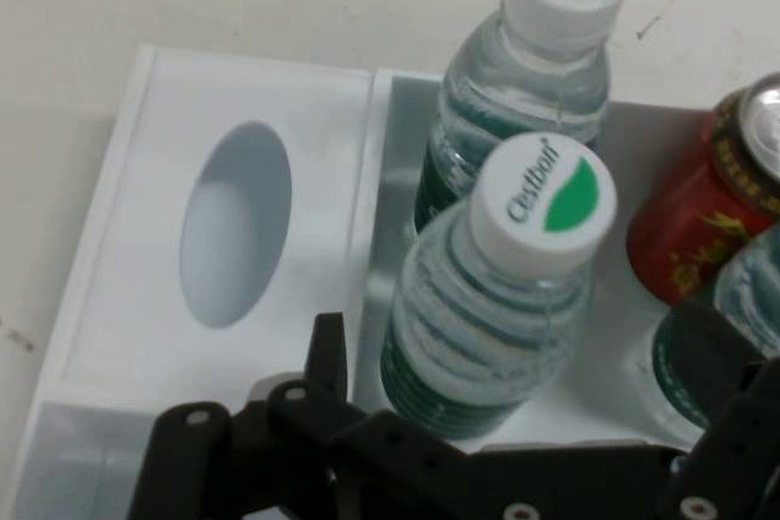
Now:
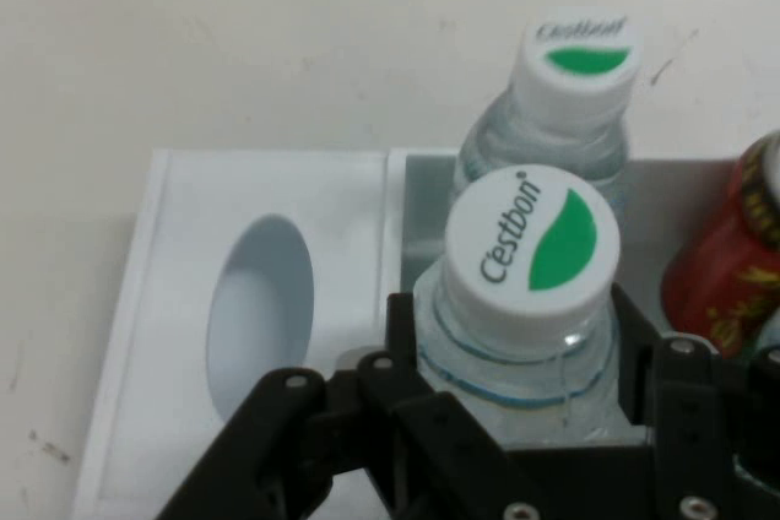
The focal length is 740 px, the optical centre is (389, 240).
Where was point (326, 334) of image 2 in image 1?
[299, 243]
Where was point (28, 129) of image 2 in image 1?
[10, 20]
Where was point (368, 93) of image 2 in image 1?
[359, 17]
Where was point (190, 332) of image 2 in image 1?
[165, 230]
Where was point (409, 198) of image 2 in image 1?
[391, 121]
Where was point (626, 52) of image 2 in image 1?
out of view
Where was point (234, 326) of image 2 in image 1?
[209, 229]
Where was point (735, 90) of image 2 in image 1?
[720, 48]
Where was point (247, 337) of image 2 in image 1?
[220, 241]
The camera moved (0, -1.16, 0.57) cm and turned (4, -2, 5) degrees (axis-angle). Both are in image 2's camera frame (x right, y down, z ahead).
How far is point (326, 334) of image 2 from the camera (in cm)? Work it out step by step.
Same point in image 1: (299, 243)
Lens distortion: small
Corrected for the turn = (299, 243) rotated by (-4, 2, -5) degrees = (328, 301)
Parallax in y = 301 − 334 = -33 px
Pixels from centre = 301 − 240 = 61 px
Depth = (focal length × move down − pixels from centre × move ahead) / parallax = (740 × (-1.16) − 61 × 0.57) / (-33) = (-858.4 − 34.77) / (-33) = -893.17 / (-33) = 27.1 cm
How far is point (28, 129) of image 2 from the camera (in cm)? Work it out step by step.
Same point in image 1: (10, 20)
Lens distortion: small
Corrected for the turn = (10, 20) rotated by (-4, 2, -5) degrees = (33, 110)
Parallax in y = 110 − 129 = -19 px
Pixels from centre = 110 − 240 = -130 px
Depth = (focal length × move down − pixels from centre × move ahead) / parallax = (740 × (-1.16) − (-130) × 0.57) / (-19) = (-858.4 − (-74.1)) / (-19) = -784.3 / (-19) = 41.3 cm
